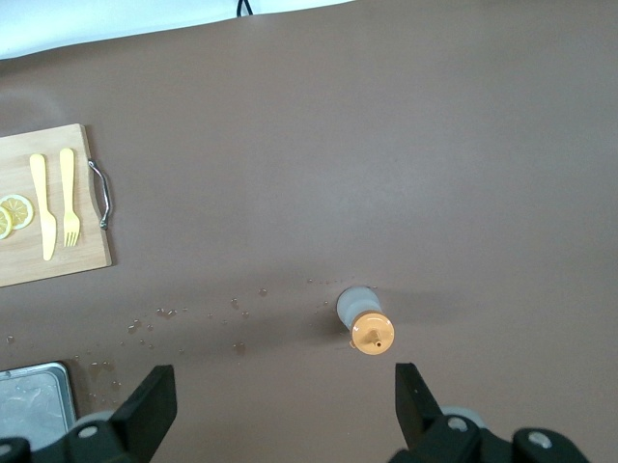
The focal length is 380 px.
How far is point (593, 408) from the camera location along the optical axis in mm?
624

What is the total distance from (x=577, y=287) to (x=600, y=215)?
0.13 m

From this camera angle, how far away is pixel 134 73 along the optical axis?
62.2 cm

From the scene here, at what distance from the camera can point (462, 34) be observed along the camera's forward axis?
61.5 centimetres

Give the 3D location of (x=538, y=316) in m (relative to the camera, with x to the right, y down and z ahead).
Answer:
(0.381, 0.141, 0.623)

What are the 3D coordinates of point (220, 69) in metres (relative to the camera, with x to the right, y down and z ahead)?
(-0.151, -0.273, 0.621)

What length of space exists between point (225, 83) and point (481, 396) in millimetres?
681

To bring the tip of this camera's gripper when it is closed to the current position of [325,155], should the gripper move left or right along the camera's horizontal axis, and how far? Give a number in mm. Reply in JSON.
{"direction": "right", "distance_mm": 35}

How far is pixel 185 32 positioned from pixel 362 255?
1.561ft

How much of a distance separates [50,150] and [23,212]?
0.363ft

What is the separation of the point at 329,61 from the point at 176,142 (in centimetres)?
29.0

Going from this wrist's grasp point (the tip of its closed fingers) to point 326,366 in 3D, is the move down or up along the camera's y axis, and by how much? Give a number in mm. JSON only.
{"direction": "down", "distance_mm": 164}

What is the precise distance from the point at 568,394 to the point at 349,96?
621mm

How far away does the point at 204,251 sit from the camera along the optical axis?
626 millimetres

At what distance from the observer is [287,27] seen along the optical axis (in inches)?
24.34

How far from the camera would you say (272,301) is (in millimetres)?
627

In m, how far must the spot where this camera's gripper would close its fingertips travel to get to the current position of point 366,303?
0.40

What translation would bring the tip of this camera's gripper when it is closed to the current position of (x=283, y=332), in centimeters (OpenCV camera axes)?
(-3.6, 10.7, 46.3)

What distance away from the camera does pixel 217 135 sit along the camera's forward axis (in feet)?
2.04

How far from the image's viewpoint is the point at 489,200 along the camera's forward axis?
2.035 ft

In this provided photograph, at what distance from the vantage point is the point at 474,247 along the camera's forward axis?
24.49 inches

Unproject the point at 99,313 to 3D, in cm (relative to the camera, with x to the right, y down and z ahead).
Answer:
(-35.9, 13.8, 63.0)
